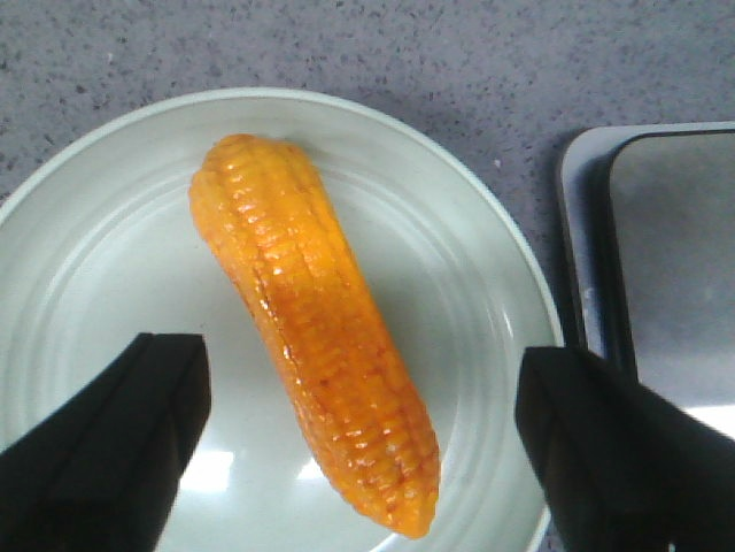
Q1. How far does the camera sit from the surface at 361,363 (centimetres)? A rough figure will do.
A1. The surface at 361,363 sits about 17 centimetres away.

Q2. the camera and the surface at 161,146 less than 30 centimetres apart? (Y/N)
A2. Y

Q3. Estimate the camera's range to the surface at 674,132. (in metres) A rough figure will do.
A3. Roughly 0.21 metres from the viewpoint.

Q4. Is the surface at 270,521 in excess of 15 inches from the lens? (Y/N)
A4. N

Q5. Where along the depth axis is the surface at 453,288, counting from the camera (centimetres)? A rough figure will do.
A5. Close to 21 centimetres.

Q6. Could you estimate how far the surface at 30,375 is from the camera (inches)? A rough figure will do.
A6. I'd estimate 7 inches.

